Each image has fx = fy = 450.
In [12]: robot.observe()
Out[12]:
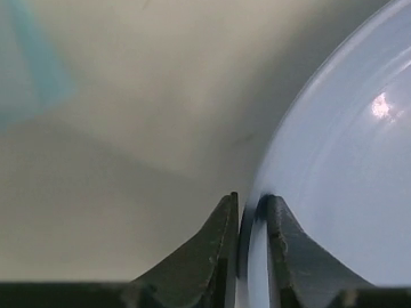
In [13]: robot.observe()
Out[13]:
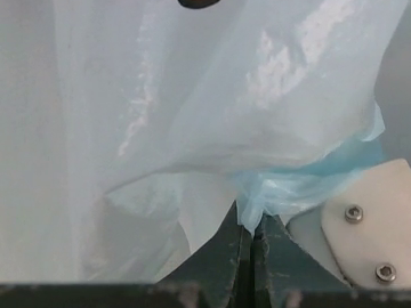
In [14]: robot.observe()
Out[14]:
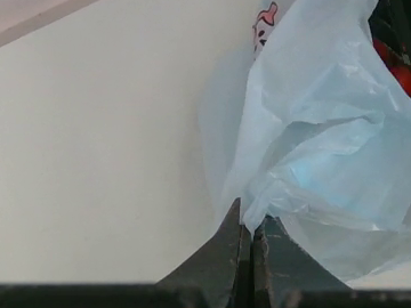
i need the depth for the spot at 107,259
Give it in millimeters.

421 millimeters

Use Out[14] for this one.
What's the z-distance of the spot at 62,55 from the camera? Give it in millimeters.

520 millimeters

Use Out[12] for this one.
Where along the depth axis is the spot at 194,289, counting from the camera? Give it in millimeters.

78 millimeters

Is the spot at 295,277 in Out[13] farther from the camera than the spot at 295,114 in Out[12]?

nope

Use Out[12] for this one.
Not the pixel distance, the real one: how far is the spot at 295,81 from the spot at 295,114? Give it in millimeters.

15 millimeters

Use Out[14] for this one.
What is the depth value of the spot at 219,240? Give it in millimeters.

107 millimeters

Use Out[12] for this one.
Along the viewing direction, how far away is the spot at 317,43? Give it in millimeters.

140 millimeters

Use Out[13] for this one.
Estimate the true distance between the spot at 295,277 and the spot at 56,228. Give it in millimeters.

203 millimeters

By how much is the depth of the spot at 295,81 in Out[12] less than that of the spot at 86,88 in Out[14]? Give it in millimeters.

349 millimeters

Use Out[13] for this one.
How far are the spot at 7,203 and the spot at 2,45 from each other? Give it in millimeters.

82 millimeters

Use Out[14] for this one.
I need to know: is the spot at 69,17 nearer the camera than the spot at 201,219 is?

nope

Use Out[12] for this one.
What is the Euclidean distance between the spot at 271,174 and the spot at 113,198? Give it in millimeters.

56 millimeters

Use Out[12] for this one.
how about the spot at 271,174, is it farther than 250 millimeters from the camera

nope

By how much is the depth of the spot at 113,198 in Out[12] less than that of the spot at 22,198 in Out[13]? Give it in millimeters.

90 millimeters

